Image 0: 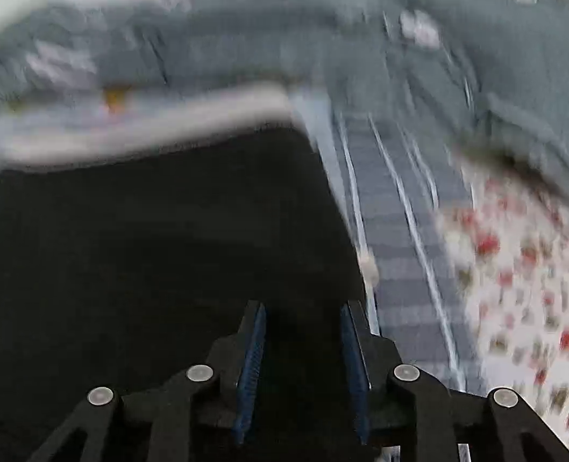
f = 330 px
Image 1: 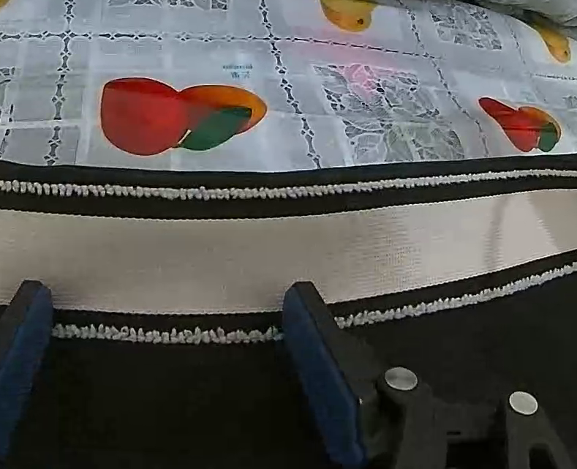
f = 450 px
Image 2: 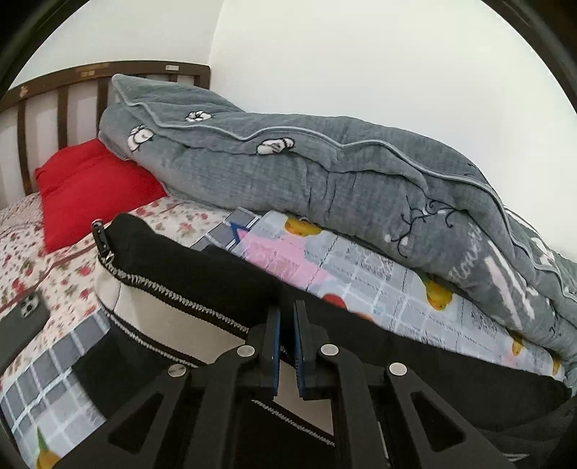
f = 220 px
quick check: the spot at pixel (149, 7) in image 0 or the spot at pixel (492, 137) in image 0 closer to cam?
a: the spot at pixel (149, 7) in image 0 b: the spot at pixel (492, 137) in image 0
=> b: the spot at pixel (492, 137) in image 0
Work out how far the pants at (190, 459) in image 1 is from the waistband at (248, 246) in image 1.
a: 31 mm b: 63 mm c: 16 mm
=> b: 63 mm
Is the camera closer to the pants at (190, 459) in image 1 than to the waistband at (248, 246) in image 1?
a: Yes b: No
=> a: Yes
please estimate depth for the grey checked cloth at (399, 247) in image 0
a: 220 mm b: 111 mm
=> a: 220 mm
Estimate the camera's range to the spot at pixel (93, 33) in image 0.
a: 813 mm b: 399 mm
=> b: 399 mm
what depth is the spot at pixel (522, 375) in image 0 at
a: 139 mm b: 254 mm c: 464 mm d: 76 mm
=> a: 139 mm
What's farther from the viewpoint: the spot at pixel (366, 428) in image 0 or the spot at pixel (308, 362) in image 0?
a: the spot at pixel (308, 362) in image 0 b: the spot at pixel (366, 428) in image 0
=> a: the spot at pixel (308, 362) in image 0
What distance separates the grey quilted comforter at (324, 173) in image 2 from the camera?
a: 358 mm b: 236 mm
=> a: 358 mm
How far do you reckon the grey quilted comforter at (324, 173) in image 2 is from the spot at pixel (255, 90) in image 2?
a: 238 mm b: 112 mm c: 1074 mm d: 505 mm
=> d: 505 mm
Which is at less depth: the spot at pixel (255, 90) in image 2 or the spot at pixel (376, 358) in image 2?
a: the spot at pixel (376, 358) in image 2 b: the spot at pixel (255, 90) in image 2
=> a: the spot at pixel (376, 358) in image 2
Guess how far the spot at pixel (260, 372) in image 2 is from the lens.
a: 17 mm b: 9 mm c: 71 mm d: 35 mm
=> c: 71 mm
